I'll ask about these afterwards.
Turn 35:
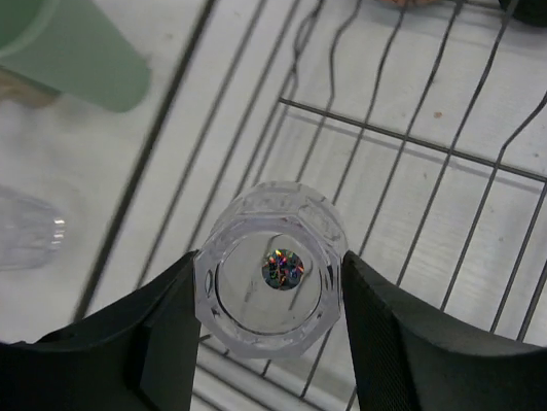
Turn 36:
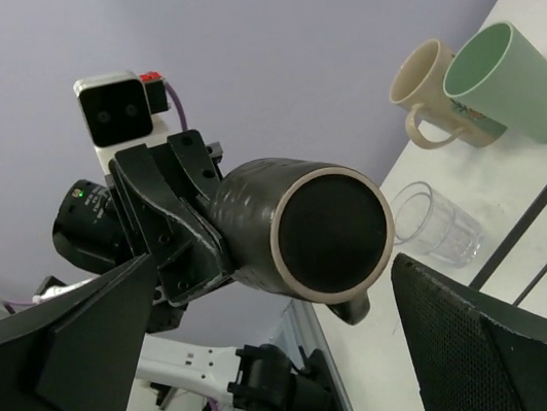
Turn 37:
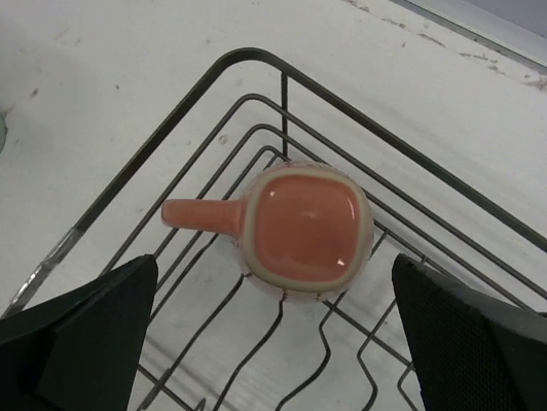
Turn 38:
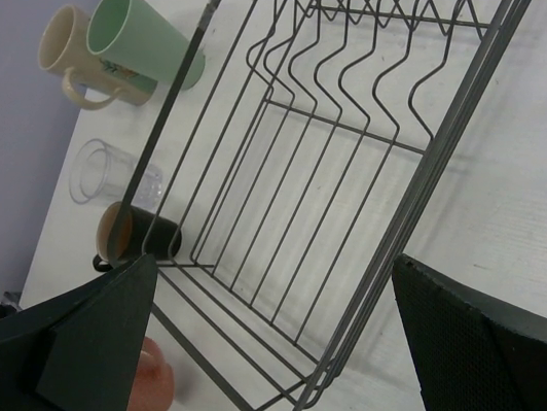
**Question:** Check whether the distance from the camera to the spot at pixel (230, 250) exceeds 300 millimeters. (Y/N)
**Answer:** Y

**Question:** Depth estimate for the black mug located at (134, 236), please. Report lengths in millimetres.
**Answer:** 436 millimeters

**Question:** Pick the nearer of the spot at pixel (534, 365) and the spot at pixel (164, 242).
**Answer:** the spot at pixel (534, 365)

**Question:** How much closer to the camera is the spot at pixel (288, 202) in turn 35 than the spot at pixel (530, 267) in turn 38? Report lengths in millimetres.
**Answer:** 125 millimeters

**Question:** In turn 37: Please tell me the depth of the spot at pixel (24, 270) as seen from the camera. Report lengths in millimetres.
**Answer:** 308 millimeters

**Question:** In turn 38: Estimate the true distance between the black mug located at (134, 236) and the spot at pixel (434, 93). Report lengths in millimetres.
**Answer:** 328 millimeters

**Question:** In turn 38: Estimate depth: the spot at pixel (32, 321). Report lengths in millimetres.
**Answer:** 84 millimeters

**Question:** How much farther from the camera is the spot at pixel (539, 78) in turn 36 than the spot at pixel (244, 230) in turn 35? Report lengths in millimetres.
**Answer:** 255 millimeters

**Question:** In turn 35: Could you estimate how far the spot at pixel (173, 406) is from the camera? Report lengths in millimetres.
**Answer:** 102 millimeters

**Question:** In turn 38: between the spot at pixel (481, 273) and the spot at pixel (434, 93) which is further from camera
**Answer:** the spot at pixel (434, 93)

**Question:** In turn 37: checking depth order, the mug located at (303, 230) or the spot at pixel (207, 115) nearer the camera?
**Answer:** the mug located at (303, 230)

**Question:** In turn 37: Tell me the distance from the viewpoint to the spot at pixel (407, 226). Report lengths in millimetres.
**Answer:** 288 millimeters

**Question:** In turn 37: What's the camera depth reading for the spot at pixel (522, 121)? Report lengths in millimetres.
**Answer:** 291 millimeters

